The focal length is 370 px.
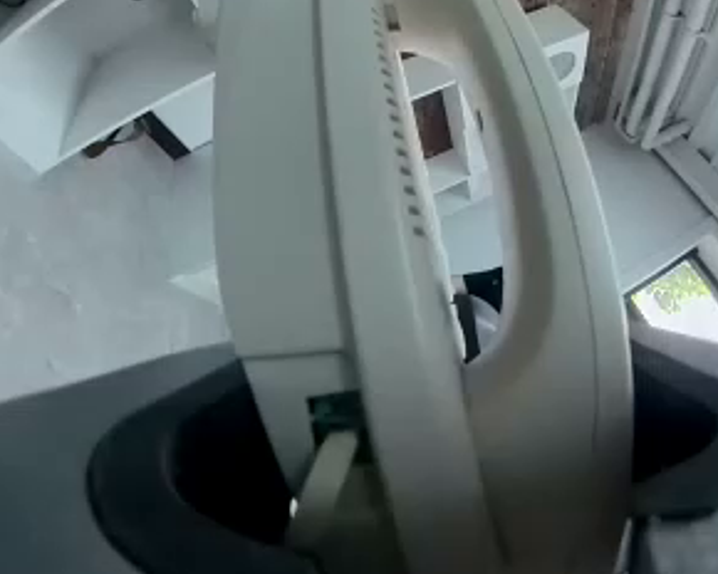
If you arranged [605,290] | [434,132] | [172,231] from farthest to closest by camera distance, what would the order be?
[434,132], [172,231], [605,290]

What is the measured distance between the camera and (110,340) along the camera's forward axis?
1059 mm

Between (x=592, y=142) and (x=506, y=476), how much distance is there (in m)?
2.877

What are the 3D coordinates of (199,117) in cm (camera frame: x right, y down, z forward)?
(-68.8, -64.9, 141.8)

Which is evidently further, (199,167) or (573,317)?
(199,167)

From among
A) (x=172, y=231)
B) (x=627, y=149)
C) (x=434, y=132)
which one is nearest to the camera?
(x=172, y=231)

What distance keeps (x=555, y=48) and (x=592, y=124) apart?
4.807 ft

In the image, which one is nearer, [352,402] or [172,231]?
[352,402]

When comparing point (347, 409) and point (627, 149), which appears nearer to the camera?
point (347, 409)

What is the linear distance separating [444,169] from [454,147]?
0.146 metres

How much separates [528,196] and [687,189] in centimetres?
287.4

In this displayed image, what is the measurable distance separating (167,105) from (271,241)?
159.3 cm

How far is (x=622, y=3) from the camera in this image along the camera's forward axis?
4.117ft

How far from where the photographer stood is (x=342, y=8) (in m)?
0.071

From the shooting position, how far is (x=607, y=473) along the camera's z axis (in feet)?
0.246

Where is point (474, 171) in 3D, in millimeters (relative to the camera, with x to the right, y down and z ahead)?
(602, -588, 1839)

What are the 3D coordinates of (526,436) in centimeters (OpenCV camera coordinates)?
(3.3, 3.4, 7.7)

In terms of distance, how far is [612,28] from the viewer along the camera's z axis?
1.407 meters

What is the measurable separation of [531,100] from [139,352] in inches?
52.27

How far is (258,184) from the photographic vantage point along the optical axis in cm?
7.9

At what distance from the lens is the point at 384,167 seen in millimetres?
72

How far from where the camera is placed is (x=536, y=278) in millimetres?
75

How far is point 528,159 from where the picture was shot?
0.235 feet
